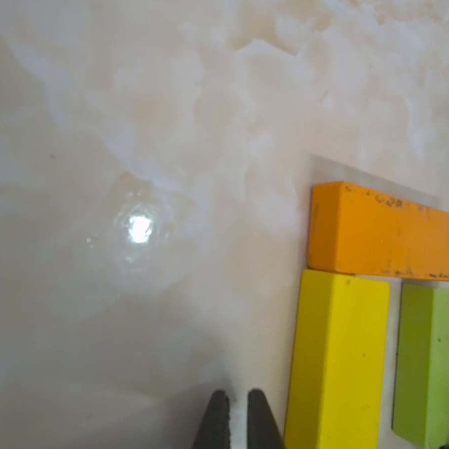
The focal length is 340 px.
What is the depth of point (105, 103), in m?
0.083
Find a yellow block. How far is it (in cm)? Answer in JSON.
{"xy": [332, 420], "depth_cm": 10.3}
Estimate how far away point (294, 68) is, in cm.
11.7
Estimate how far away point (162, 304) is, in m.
0.090
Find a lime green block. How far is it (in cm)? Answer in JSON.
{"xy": [432, 333], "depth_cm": 13.5}
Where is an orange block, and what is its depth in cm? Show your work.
Position in the image: (379, 235)
Endpoints: (385, 276), (391, 197)
Apparent size = √((391 − 385)² + (276 − 197)²) = 79 px
True size ≈ 2.7 cm
Depth = focal length × true size / apparent size = 340 × 2.7 / 79 = 11.6 cm
